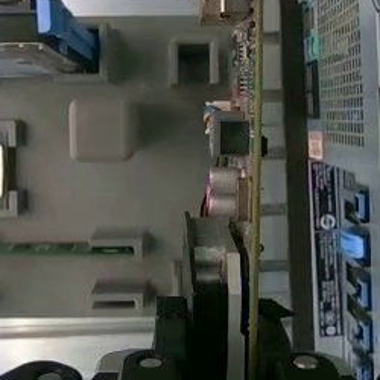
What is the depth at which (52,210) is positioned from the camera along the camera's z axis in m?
0.419

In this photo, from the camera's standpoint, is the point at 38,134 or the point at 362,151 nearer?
the point at 362,151

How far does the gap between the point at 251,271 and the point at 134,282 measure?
296 millimetres

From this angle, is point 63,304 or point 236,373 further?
point 63,304

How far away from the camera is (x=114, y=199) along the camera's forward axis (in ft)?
1.376

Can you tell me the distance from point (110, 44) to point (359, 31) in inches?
6.73

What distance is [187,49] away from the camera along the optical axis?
375 millimetres

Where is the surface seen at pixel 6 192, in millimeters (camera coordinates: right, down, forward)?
(-123, 1, 405)

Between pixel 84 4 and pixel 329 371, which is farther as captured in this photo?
pixel 84 4

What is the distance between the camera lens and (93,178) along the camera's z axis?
0.417 metres

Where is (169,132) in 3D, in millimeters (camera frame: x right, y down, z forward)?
(-14, -40, 414)

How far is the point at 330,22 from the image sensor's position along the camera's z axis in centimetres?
32.7

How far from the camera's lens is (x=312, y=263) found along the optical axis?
0.414 meters

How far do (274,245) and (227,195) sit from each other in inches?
11.14

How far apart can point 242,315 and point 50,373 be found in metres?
0.046

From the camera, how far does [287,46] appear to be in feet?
1.300

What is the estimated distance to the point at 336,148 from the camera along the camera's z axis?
329mm
